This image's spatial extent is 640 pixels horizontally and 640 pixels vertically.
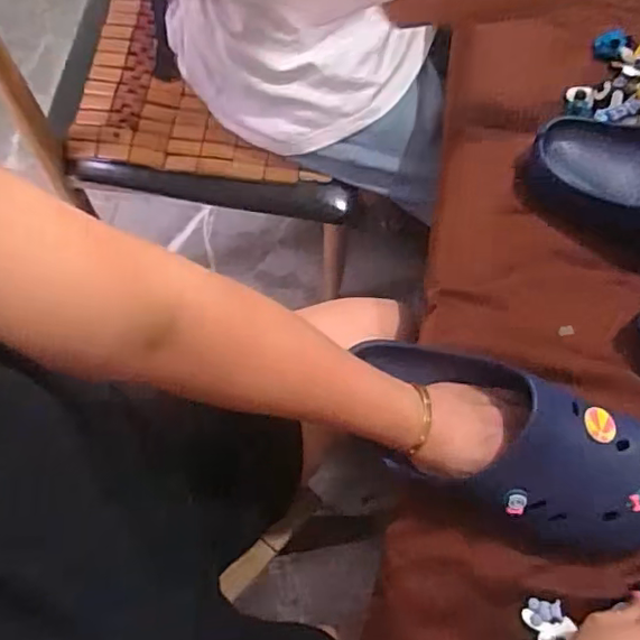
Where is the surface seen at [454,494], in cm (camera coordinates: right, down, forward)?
(10.4, 13.4, 48.0)

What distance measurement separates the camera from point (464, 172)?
0.615 m

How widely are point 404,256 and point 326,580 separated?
58.5cm

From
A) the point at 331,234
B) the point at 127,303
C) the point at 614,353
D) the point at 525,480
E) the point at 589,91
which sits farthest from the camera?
the point at 331,234

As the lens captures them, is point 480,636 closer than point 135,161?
Yes

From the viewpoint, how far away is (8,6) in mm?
1560

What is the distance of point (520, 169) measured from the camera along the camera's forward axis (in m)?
0.602

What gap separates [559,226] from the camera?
1.896 feet

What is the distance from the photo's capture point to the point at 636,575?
493mm

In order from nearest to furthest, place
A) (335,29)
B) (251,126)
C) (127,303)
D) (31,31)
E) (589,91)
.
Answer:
(127,303), (589,91), (335,29), (251,126), (31,31)

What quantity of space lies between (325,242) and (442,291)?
65.3cm

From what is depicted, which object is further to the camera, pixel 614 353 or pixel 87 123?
pixel 87 123

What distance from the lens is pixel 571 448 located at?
458 millimetres

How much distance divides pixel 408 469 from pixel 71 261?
0.984 feet

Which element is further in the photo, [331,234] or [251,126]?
[331,234]

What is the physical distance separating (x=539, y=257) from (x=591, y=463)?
201mm

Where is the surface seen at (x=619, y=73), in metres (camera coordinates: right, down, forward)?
(0.310, -0.256, 0.641)

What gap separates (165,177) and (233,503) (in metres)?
0.465

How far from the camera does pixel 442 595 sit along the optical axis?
1.622 ft

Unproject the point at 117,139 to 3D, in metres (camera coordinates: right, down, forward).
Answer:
(-0.262, -0.234, 0.847)

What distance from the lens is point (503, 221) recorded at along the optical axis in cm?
58.8

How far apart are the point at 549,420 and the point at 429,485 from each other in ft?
0.342

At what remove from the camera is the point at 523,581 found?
1.615ft
